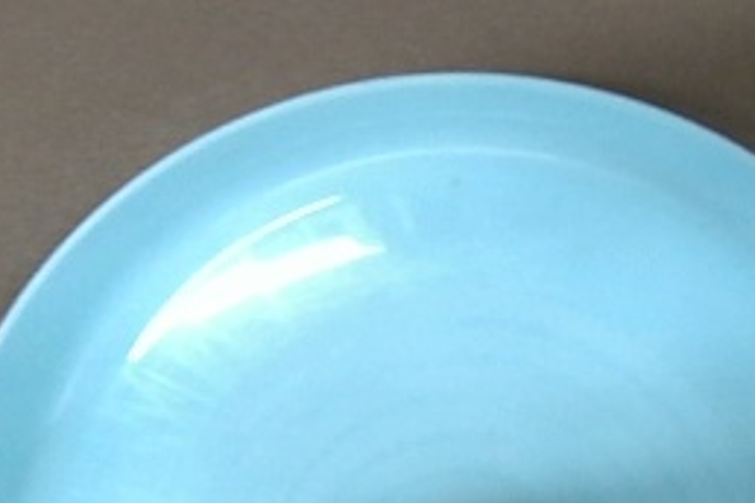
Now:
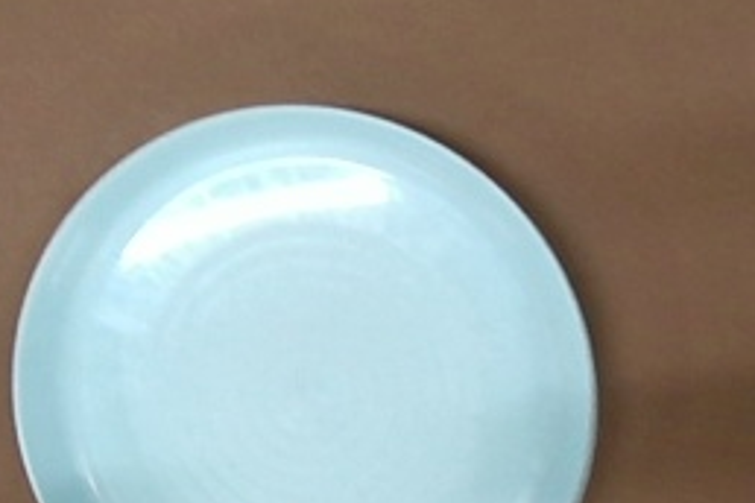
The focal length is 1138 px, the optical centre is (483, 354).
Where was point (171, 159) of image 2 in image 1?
[180, 197]
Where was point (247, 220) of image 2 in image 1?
[327, 295]
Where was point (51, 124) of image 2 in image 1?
out of view
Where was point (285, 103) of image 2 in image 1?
[375, 78]
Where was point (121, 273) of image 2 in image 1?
[109, 411]
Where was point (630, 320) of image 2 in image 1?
out of view
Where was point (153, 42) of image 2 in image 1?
out of view
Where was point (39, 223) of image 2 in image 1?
out of view
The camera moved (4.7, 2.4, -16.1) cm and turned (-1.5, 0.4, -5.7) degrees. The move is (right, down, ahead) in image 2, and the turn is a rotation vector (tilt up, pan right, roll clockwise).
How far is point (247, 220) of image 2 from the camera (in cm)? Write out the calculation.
In image 1: (327, 295)
Lens distortion: small
With the camera's turn undone = (327, 295) rotated by (1.5, -0.4, 5.7) degrees = (327, 249)
Disparity in x = 327 - 247 = 80 px
Pixels from centre = 327 - 483 = -156 px
Depth = (focal length * move right - pixels from centre * move ahead) / disparity = (1138 * 4.7 - (-156) * (-16.1)) / 80 = (5348.6 - 2511.6) / 80 = 2837 / 80 = 35.5 cm
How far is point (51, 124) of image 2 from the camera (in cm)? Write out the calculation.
In image 1: out of view, so can't triangulate
Depth ~ 36.3 cm
